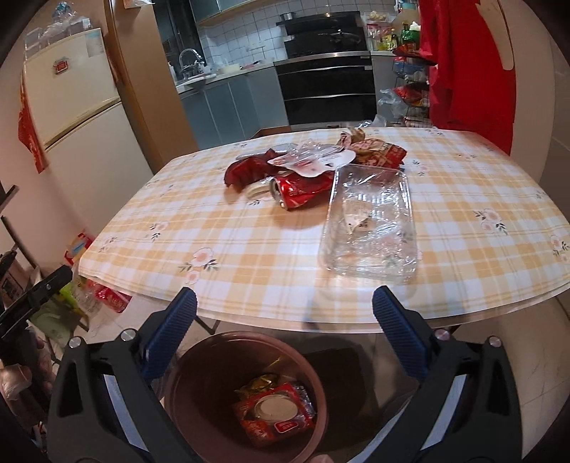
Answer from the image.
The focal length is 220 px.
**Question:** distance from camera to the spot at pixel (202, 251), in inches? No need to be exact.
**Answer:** Approx. 13in.

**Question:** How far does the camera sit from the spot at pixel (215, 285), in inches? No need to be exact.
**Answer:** Approx. 11in.

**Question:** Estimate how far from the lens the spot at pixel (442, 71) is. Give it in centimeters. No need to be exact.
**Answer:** Approx. 41cm.

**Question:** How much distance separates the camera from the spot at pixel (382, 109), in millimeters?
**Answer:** Approx. 1425mm.

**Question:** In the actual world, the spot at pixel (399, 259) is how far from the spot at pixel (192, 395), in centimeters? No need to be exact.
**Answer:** Approx. 41cm.

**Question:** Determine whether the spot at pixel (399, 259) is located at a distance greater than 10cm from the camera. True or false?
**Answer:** True.

